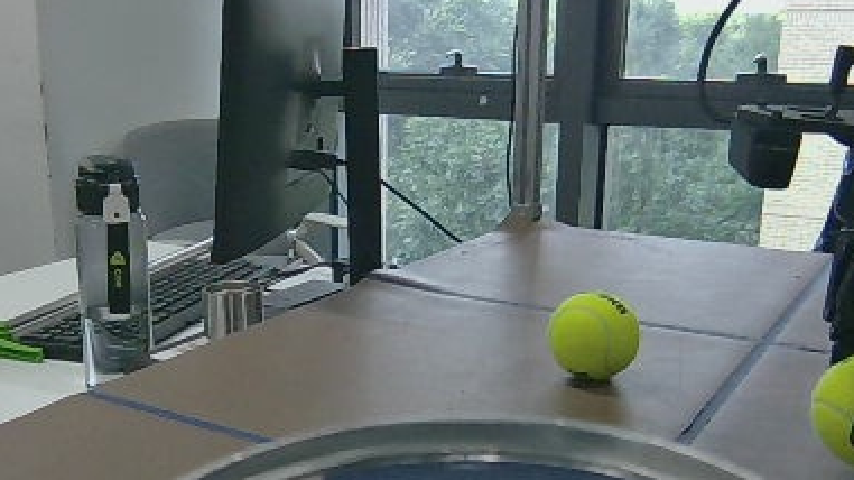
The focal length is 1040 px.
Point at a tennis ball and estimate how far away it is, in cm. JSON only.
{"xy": [592, 330], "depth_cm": 76.0}
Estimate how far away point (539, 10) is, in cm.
128.3
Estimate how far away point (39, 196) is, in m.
2.349
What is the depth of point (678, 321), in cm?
94.6
